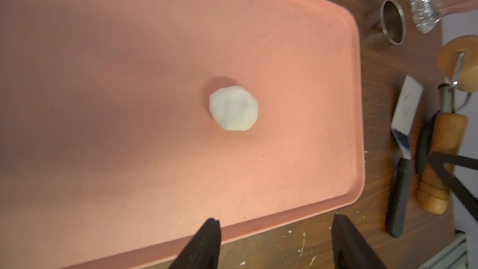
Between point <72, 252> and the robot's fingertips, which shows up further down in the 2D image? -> point <72, 252>
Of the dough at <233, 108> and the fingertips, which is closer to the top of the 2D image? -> the dough at <233, 108>
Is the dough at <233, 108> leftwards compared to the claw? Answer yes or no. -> yes
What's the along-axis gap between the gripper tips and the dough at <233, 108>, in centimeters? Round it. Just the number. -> 10
